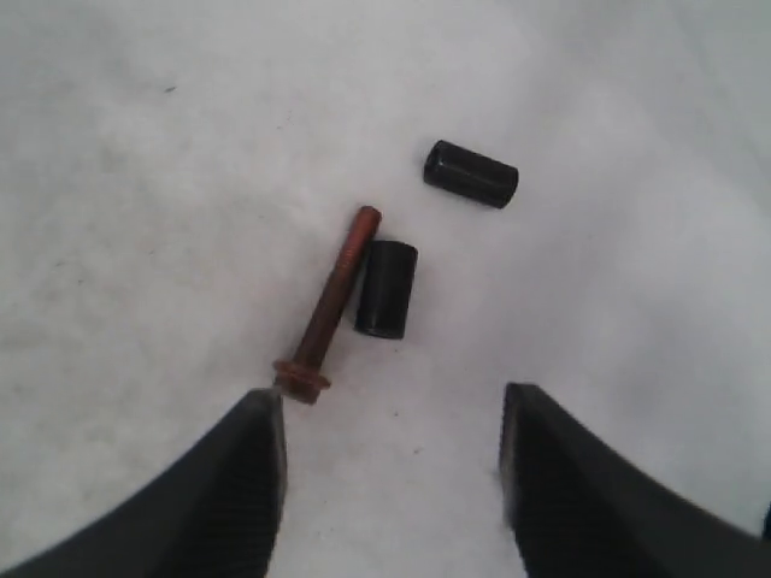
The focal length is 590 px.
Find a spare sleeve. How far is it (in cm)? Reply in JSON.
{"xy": [470, 175], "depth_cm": 20.5}
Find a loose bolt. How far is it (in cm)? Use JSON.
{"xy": [331, 307], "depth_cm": 19.4}
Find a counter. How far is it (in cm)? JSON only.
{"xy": [145, 181], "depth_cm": 18.3}
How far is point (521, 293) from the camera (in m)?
0.217
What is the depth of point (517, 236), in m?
0.220
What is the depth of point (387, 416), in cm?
19.8
